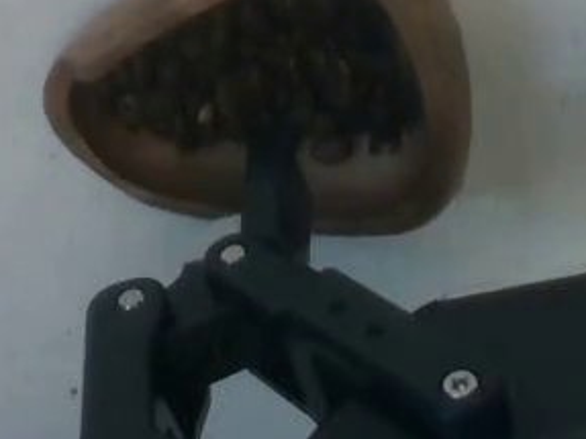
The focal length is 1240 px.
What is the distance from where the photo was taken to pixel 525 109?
279mm

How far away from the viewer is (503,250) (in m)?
0.304

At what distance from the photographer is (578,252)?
0.982 feet

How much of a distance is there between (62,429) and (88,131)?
0.122 metres

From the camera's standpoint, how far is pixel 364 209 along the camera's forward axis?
0.958ft

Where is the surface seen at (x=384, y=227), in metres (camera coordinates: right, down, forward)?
(0.022, 0.002, 0.290)

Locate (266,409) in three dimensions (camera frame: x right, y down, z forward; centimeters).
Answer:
(-0.8, 5.5, 35.5)

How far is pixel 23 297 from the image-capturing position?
1.141 ft

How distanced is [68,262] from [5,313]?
1.21 inches

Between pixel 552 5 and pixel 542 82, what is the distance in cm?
1.9

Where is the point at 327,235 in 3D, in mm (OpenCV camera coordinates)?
(9, 4, 310)

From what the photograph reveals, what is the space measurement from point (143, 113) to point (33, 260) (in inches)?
2.66

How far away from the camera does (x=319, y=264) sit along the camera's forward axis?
1.042 feet

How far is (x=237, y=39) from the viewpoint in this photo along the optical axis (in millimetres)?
276

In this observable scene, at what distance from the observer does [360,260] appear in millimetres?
315

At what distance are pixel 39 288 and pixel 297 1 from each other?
0.124 meters

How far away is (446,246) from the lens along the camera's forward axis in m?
0.306
